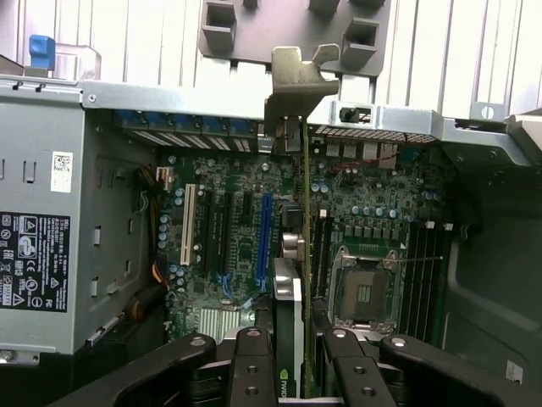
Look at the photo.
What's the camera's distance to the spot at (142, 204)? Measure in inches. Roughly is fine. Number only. 13
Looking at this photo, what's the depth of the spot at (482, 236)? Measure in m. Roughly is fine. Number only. 0.32
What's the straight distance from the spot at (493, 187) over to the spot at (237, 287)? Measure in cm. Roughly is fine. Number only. 27
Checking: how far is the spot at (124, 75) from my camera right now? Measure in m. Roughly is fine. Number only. 0.37
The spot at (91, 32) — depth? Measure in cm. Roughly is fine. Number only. 37
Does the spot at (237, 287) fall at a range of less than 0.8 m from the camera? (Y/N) Y
